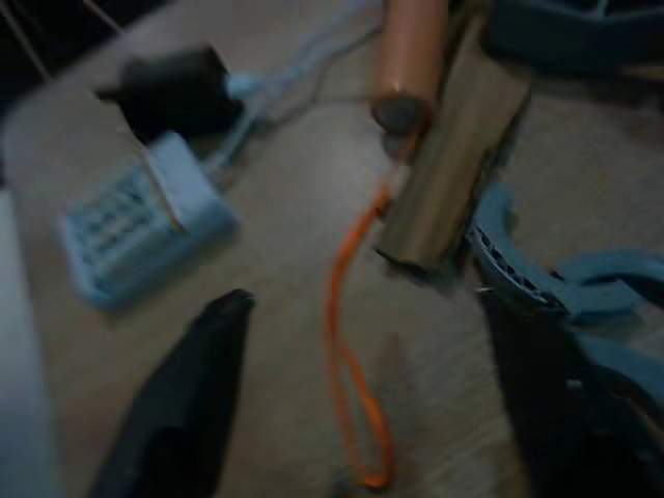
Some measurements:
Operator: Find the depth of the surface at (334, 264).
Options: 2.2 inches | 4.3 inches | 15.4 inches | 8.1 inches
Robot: 8.1 inches
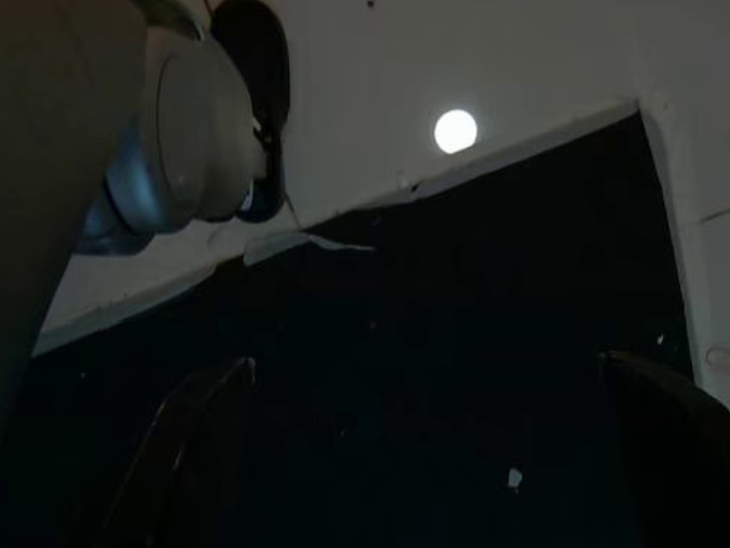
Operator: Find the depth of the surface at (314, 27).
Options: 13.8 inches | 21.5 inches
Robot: 21.5 inches
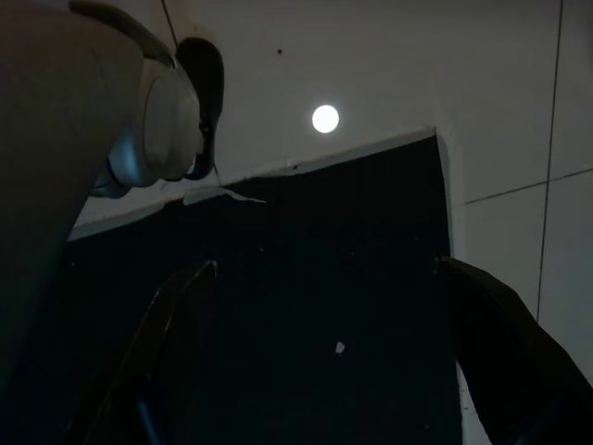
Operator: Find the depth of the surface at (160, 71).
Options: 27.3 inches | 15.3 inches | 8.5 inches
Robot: 8.5 inches
